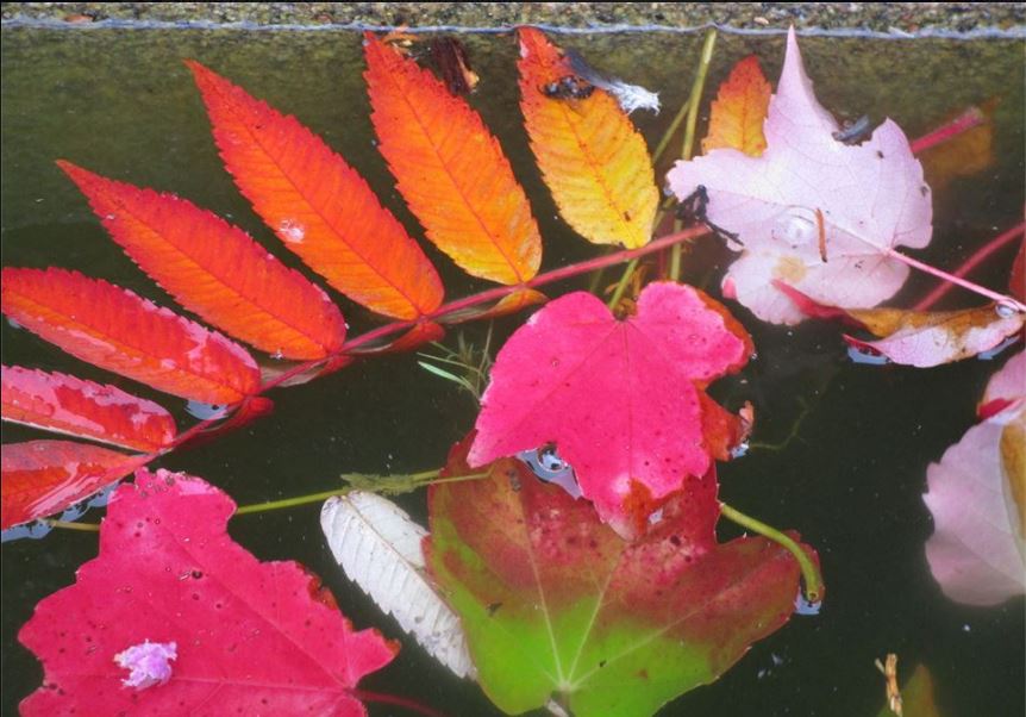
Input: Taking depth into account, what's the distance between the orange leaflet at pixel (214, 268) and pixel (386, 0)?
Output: About 0.087 m apart.
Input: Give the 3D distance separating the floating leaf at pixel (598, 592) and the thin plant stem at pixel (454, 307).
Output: About 0.072 m, straight-line.
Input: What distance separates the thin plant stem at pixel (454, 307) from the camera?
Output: I'd estimate 0.328 m.
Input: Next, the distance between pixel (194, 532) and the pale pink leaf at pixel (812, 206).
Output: approx 0.158 m
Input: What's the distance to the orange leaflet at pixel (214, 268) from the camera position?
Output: The camera is 0.307 m from the orange leaflet at pixel (214, 268).
